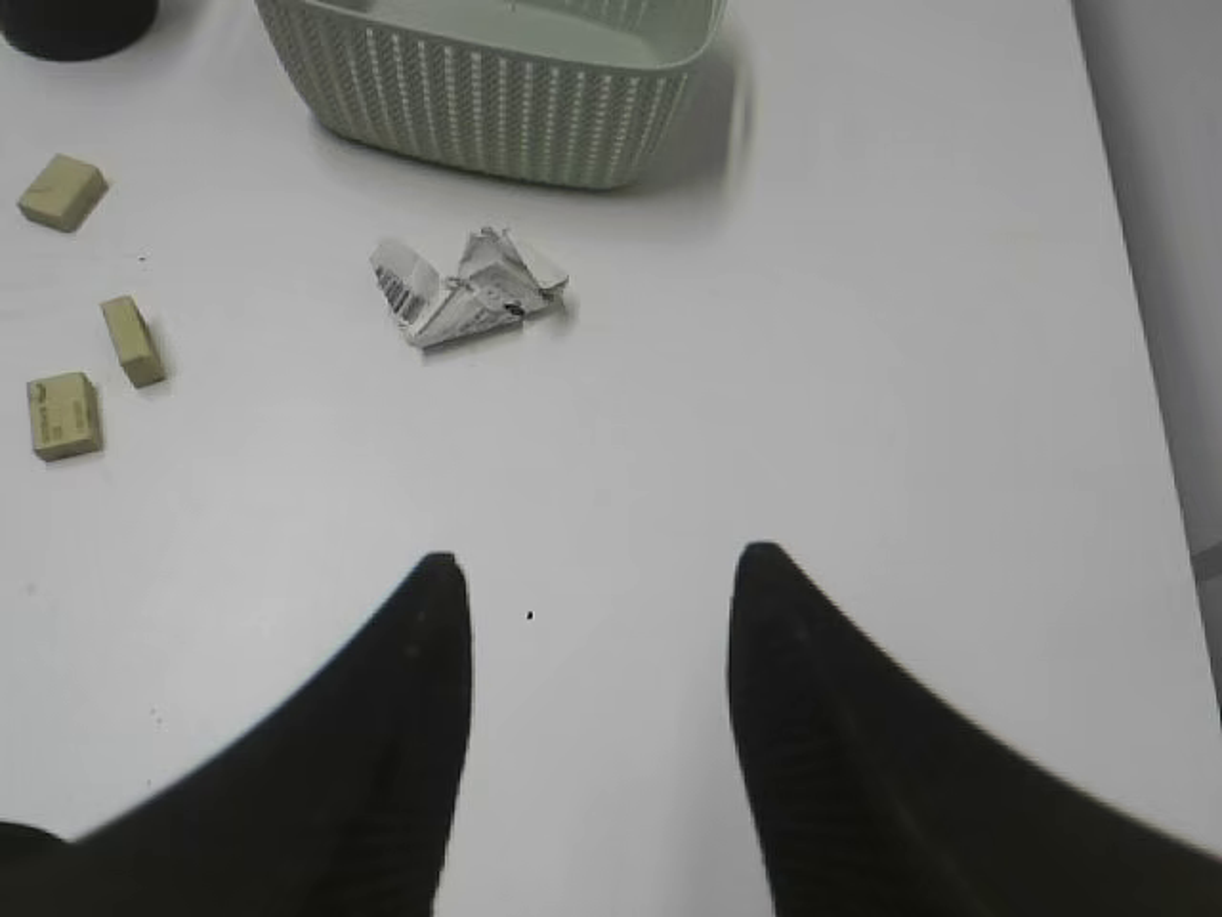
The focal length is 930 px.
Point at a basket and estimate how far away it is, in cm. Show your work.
Position in the image: (537, 90)
Opposite edges: (300, 94), (688, 94)
Size in the image = 688 - 300 = 388 px
Actual size ≈ 17.8 cm
Distance = focal length * actual size / size in the image = 930 * 17.8 / 388 = 42.7 cm
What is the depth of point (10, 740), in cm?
32.1
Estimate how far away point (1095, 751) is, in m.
0.365
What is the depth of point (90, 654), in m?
0.336
